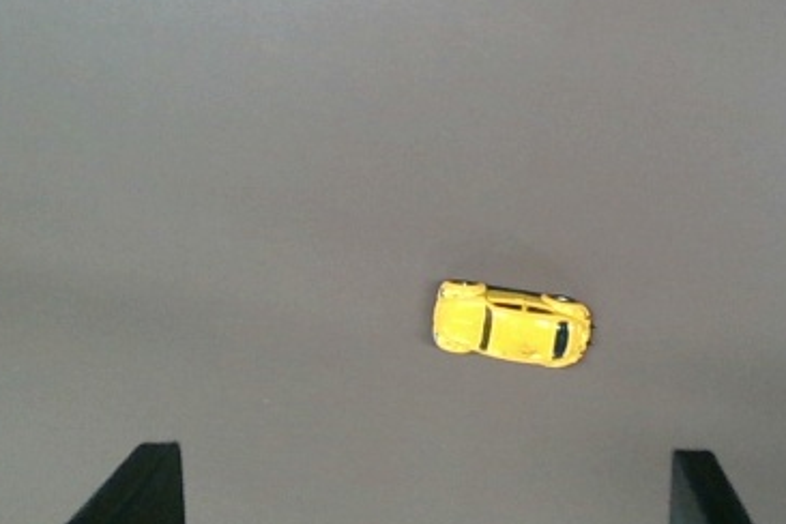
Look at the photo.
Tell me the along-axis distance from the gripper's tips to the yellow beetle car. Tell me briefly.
Roughly 0.371 metres ahead of the tips.
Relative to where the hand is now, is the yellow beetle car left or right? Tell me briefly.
Right, judging by the image.
